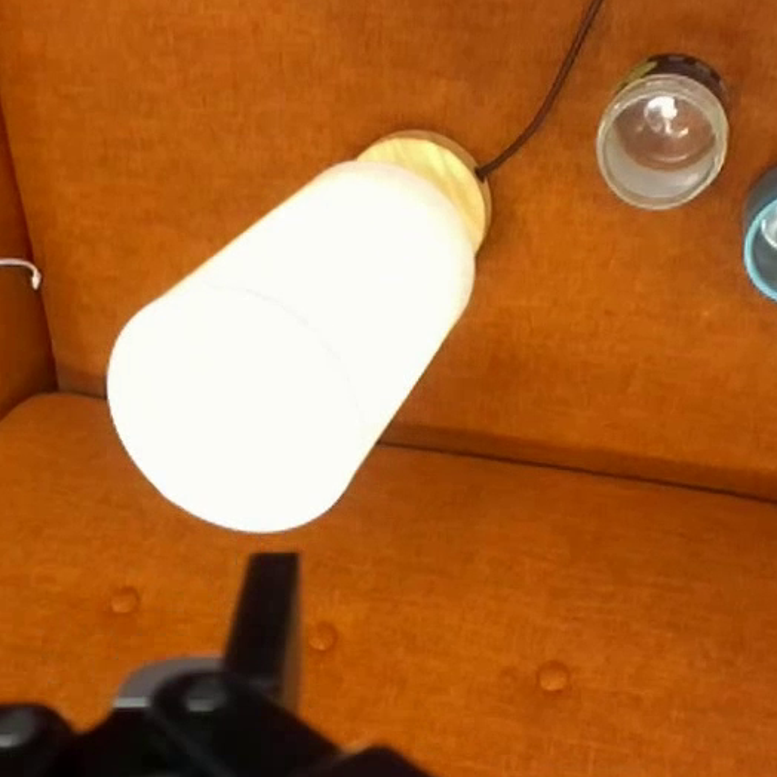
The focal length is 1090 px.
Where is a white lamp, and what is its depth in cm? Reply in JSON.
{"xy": [267, 364], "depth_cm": 56.4}
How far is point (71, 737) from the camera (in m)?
0.11
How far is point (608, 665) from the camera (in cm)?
84.8
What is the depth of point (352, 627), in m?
0.89
